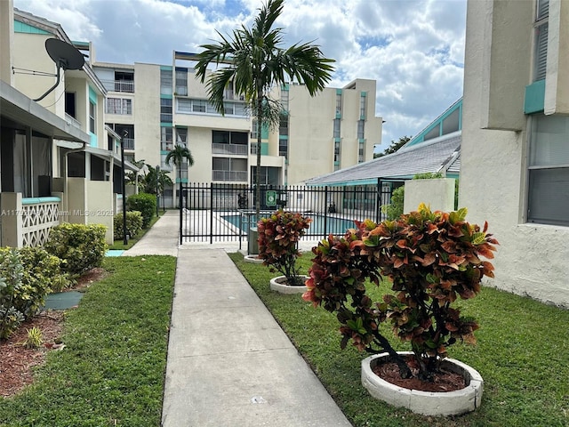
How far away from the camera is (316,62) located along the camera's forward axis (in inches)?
418

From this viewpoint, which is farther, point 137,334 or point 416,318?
point 137,334

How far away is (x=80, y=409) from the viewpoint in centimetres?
316

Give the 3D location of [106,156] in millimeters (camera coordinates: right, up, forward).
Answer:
(-6633, 2134, 14797)

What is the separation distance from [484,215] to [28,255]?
305 inches

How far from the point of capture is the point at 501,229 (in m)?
7.22

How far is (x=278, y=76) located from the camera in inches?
425

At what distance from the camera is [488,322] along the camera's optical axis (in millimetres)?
5504

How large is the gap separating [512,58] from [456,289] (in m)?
5.56

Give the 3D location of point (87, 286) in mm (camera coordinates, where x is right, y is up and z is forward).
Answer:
(-3635, -1337, 7340)

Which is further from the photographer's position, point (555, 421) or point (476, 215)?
point (476, 215)

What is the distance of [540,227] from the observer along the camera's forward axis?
6.49 metres

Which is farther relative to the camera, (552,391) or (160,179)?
(160,179)

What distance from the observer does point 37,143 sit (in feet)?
28.8

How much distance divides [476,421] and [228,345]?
2697 mm

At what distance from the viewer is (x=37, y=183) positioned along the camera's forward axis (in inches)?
348

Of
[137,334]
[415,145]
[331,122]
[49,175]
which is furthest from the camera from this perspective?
[331,122]

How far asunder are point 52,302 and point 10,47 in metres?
5.67

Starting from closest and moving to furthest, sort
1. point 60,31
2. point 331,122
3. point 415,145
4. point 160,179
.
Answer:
1. point 60,31
2. point 415,145
3. point 160,179
4. point 331,122

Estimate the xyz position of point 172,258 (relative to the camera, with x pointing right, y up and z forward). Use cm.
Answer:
(-299, -120, 1064)

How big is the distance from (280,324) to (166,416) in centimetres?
247

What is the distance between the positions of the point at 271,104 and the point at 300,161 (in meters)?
35.1

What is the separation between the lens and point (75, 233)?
784 cm
